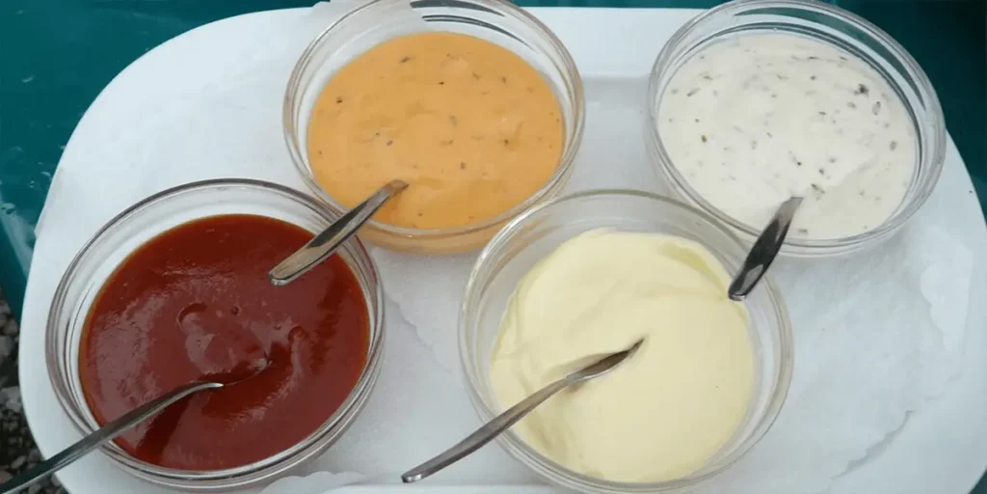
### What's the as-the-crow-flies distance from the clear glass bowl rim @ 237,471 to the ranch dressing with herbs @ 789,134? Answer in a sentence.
In the real scene, the clear glass bowl rim @ 237,471 and the ranch dressing with herbs @ 789,134 are separated by 25.6 cm, point to point.

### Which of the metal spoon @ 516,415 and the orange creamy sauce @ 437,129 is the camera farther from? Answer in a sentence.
In this photo, of the metal spoon @ 516,415 and the orange creamy sauce @ 437,129, the more distant one is the orange creamy sauce.

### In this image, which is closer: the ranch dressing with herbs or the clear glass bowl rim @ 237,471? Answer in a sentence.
Depth-wise, of the ranch dressing with herbs and the clear glass bowl rim @ 237,471, the nearer is the clear glass bowl rim.

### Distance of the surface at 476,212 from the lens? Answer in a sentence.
The camera sees the surface at 476,212 at a depth of 51.7 cm.

